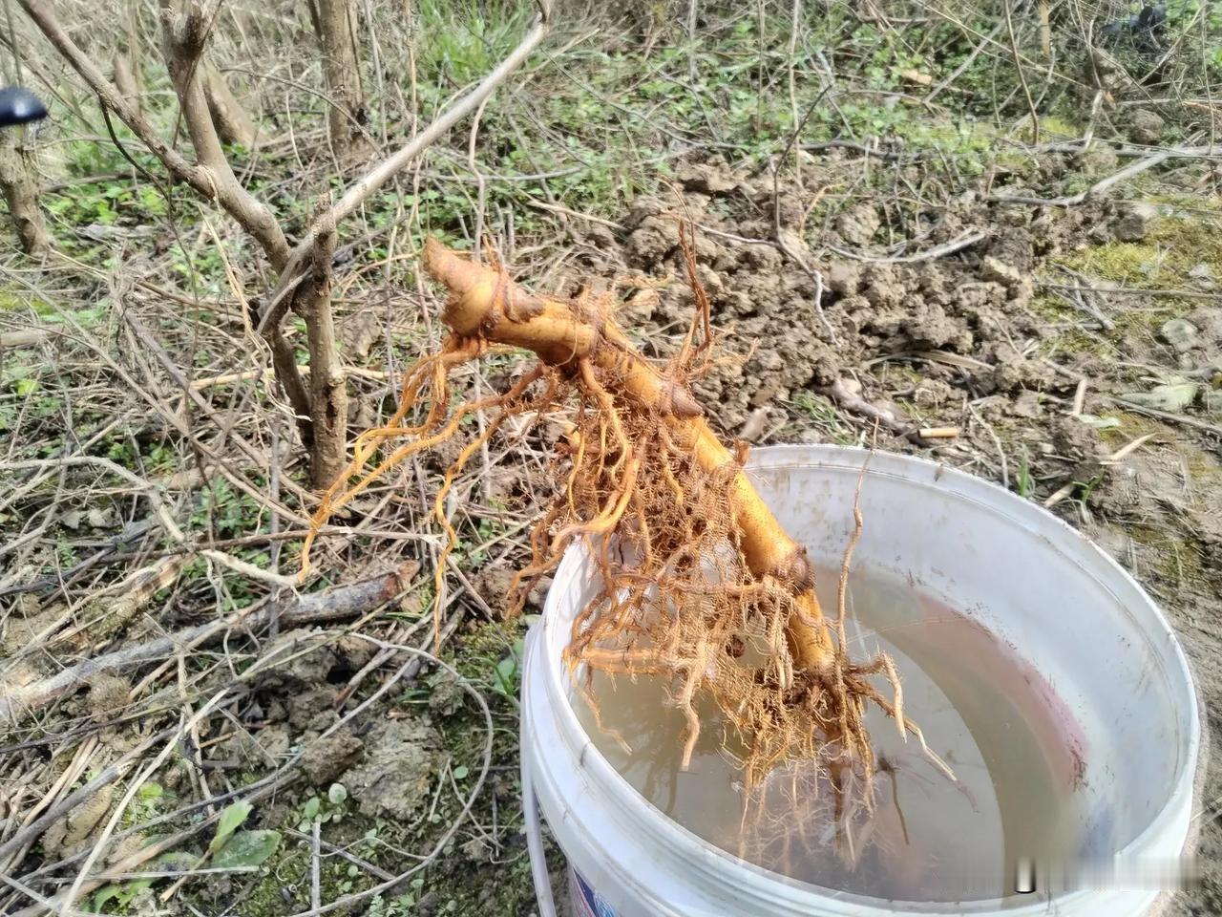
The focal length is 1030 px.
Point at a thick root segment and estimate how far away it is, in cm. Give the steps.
Pixel: (650, 524)
Opposite edges: (426, 256), (871, 803)
Size in pixels = √((871 - 426)² + (803 - 256)²) = 705 px
Real size ≈ 27.0 cm
Depth = focal length · real size / size in pixels = 1030 · 27.0 / 705 = 39.4 cm
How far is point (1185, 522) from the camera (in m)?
0.526
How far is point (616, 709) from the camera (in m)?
0.401
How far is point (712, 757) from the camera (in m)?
0.391
